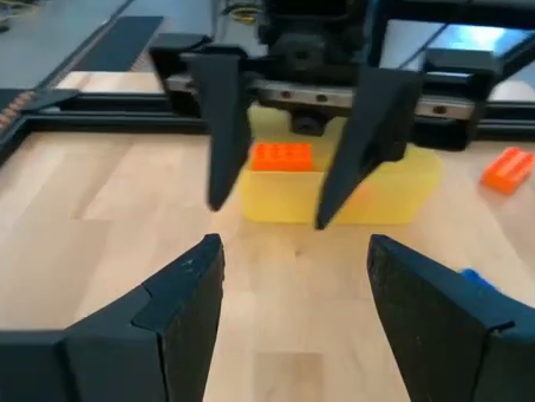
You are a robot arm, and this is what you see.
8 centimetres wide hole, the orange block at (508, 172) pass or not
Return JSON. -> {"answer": true}
